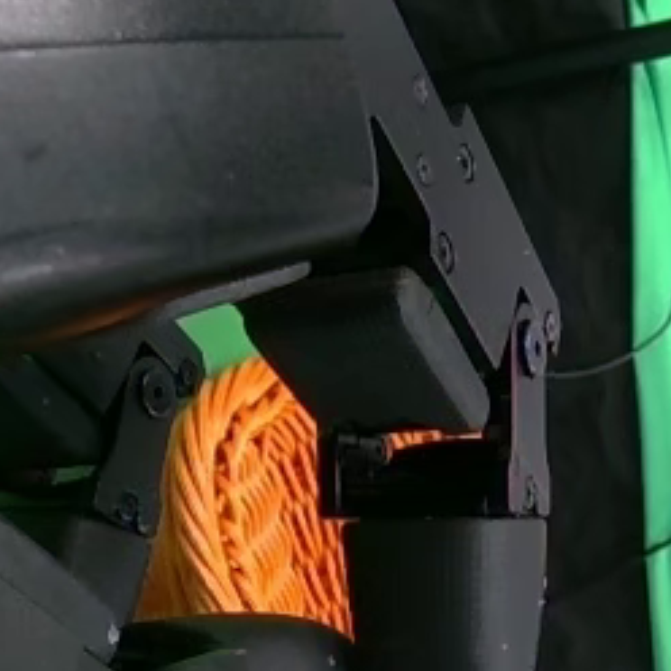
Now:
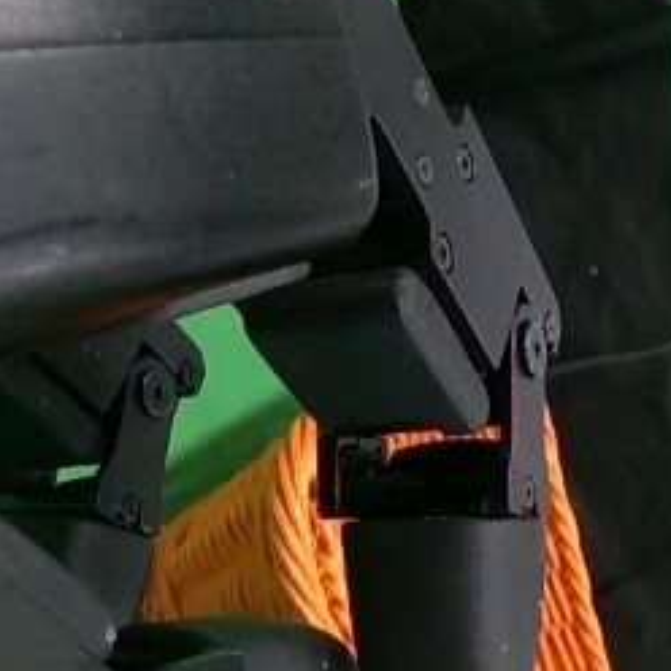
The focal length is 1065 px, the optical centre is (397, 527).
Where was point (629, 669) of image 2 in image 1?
out of view
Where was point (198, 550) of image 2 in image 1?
hidden
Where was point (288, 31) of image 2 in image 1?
on the gripper
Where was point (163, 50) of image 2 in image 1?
on the gripper
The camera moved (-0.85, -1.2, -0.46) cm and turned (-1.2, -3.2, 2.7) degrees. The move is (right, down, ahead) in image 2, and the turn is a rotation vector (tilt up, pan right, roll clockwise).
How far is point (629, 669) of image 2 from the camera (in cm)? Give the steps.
In image 1: out of view, so can't triangulate
Depth by eye ≈ 100.8 cm
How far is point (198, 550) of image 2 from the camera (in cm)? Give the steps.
In image 1: hidden, so can't triangulate
Depth by eye ≈ 30.5 cm
